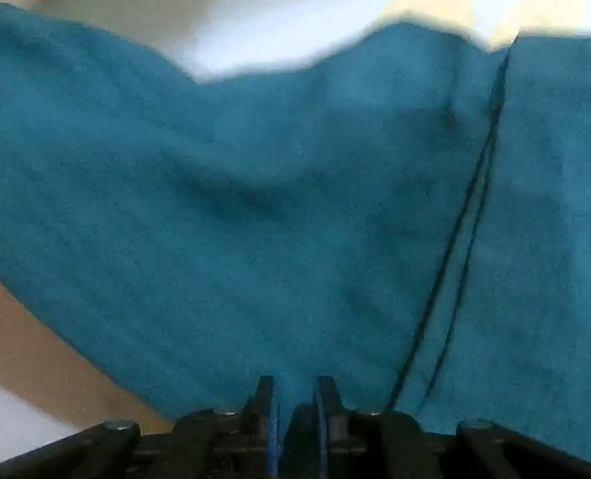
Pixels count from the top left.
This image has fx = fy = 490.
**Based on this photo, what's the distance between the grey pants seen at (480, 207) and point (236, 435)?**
I can't see the grey pants here.

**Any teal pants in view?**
yes

